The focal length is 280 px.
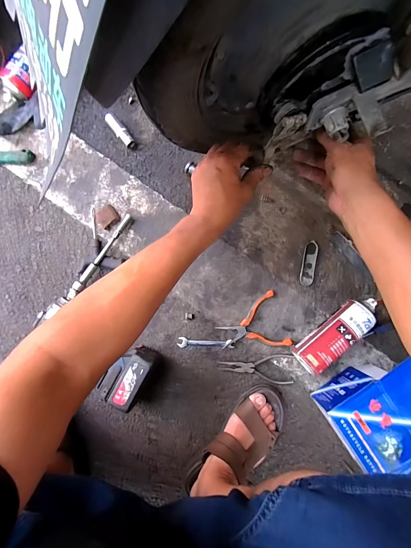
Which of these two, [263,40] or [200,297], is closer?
[263,40]

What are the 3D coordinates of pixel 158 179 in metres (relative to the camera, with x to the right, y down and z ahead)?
(-0.105, -0.212, 0.627)

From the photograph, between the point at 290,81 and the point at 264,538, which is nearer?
the point at 264,538

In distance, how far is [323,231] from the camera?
60.6 centimetres

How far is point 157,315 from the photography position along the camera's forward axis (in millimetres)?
605

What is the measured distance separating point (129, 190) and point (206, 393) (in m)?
0.469

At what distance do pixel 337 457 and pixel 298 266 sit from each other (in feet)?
1.290

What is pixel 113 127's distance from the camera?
2.003 feet

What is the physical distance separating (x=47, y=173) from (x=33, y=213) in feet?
0.314

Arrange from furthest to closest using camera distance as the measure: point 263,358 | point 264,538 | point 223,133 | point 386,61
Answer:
point 263,358, point 223,133, point 386,61, point 264,538

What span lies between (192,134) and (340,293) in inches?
17.03

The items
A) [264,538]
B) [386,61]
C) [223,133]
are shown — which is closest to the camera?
[264,538]

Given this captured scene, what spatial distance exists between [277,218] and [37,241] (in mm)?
530

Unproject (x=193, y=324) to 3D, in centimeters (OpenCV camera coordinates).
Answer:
(-2.5, 10.8, 59.8)

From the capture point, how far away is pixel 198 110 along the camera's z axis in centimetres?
34.8

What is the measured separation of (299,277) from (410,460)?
373mm

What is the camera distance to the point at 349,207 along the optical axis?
0.340m

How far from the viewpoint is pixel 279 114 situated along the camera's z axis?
0.327 m

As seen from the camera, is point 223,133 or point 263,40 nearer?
point 263,40

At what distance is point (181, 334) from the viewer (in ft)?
1.968

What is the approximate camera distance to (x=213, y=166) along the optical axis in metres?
0.358

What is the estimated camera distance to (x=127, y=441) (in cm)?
58.2

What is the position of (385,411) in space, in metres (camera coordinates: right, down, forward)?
(0.311, 0.238, 0.486)
